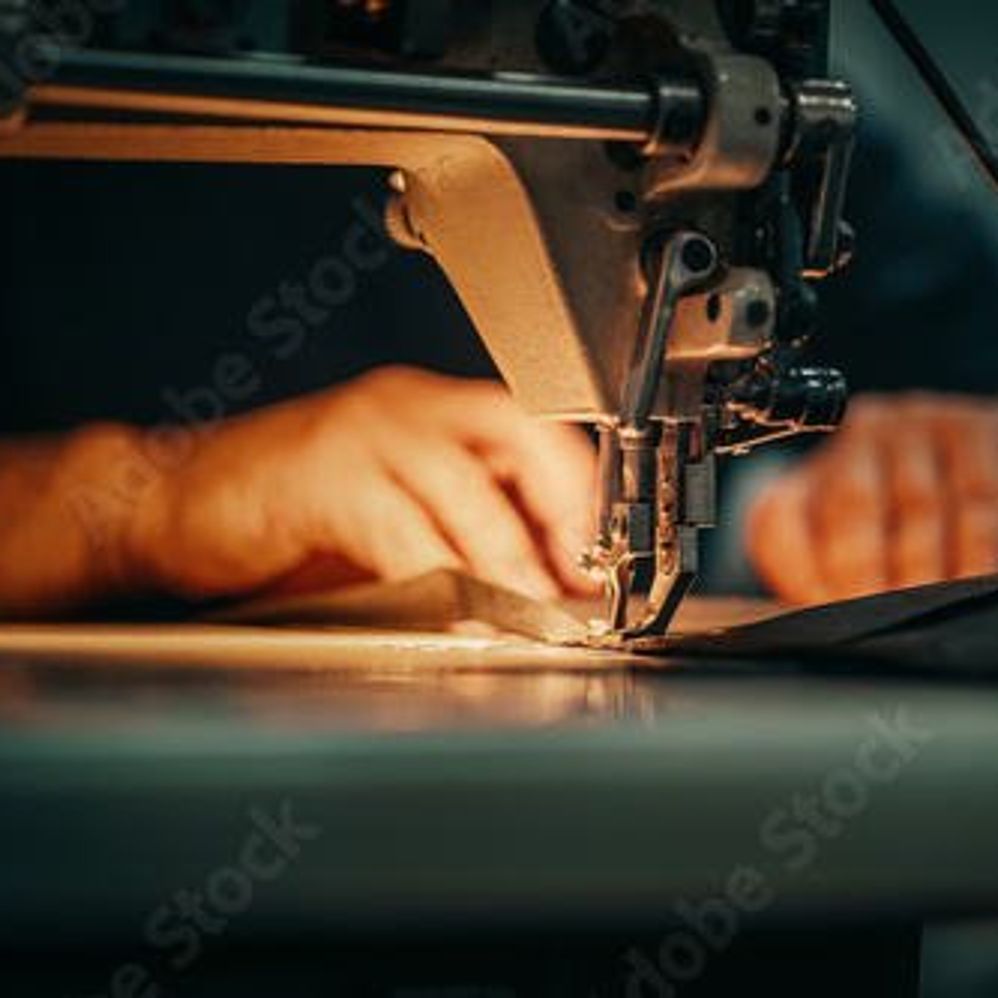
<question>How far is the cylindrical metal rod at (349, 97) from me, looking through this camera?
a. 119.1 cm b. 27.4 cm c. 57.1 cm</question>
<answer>c</answer>
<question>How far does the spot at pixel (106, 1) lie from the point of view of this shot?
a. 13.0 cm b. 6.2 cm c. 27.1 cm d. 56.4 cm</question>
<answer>d</answer>
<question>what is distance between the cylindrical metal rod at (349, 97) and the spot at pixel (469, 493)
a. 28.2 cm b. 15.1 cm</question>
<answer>a</answer>
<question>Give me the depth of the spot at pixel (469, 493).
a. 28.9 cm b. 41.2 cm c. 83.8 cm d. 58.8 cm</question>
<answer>c</answer>
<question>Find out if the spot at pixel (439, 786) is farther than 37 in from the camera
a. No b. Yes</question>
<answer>a</answer>
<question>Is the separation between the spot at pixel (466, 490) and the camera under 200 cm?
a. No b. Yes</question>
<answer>b</answer>
